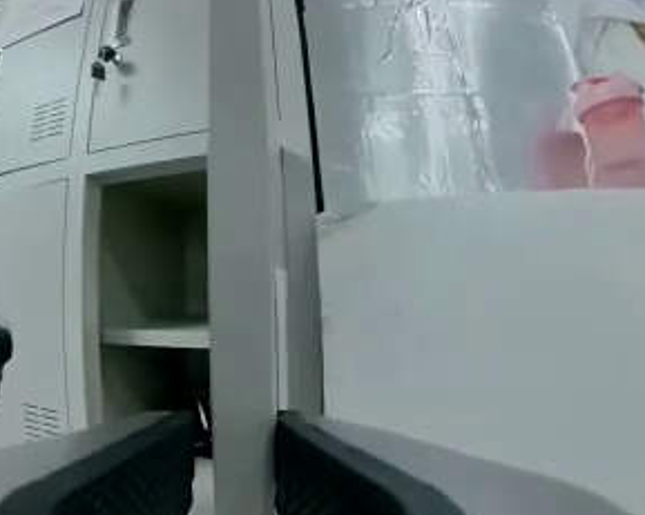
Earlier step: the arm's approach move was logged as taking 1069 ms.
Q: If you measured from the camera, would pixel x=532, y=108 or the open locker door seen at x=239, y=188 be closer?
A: The open locker door seen at x=239, y=188
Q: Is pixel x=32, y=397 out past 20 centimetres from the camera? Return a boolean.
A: True
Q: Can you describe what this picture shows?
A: A gripper with black fingertips is at the edge of an open, light grey locker door, with shelves and closed lockers on the left and a white surface holding a pink container and something shiny on the right.
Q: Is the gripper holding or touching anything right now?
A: Its fingers are on either side of the edge of a light grey door, though firm contact isn't clear.
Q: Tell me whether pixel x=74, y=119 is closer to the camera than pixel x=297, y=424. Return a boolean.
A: False
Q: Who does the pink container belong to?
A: I can't tell from the photo who owns it.
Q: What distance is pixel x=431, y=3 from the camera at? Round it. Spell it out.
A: Forty-five centimetres
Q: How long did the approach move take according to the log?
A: It took 1069 ms.
